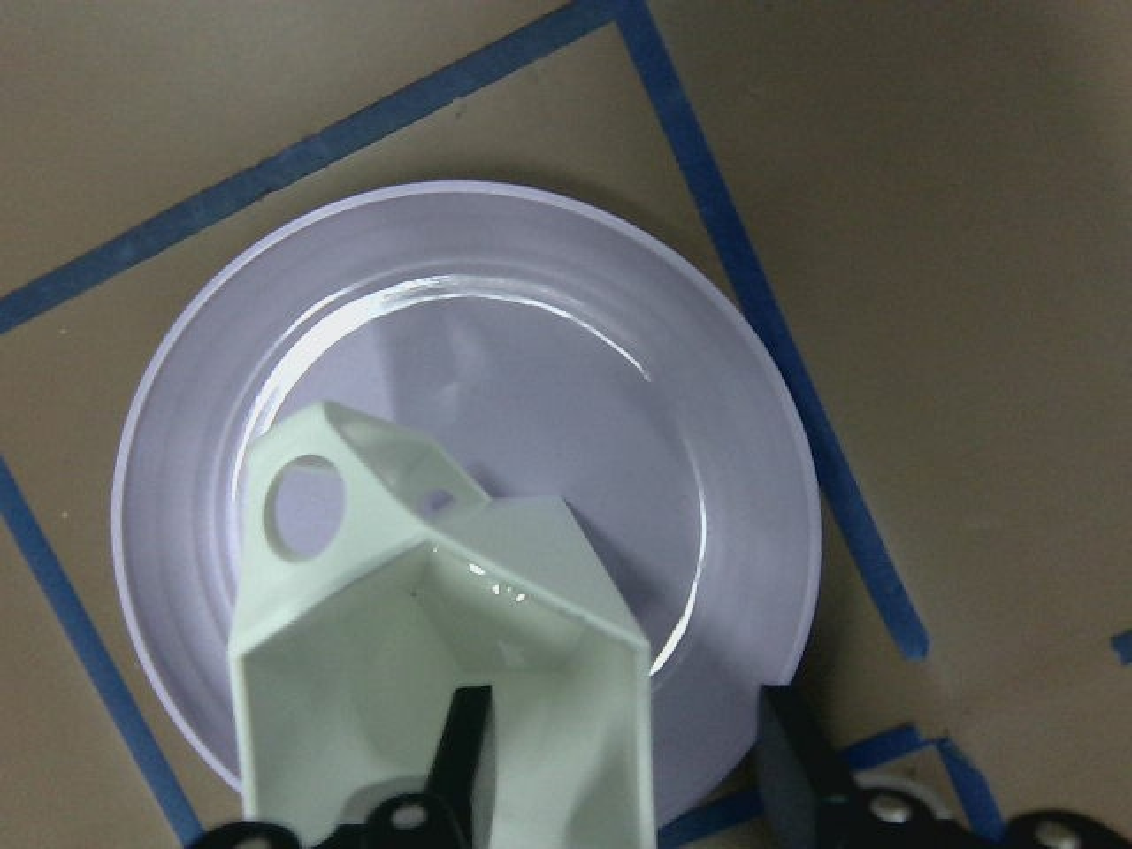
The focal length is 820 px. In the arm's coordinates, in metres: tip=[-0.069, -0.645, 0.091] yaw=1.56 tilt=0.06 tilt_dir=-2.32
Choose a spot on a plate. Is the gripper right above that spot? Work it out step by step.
Plate: pixel (508, 322)
Spot straight below the gripper: (627, 594)
Error right in the picture ≈ -0.034 m
Error up in the picture ≈ 0.083 m
Picture right, in the arm's axes = (cos(yaw), sin(yaw)) = (cos(1.56), sin(1.56)) = (0.011, 1.000)
Picture up, in the arm's axes = (-sin(yaw), cos(yaw)) = (-1.000, 0.011)
Move = error right * picture right + error up * picture up = -0.034 * (0.011, 1.000) + 0.083 * (-1.000, 0.011) = (-0.083, -0.033) m
Goal = tip + move = (-0.069, -0.645) + (-0.083, -0.033) = (-0.152, -0.678) m
Distance to move = sqrt((-0.083)^2 + (-0.033)^2) = 0.089 m
Lined up (within 0.02 m)? 0.089 >= 0.02, so no
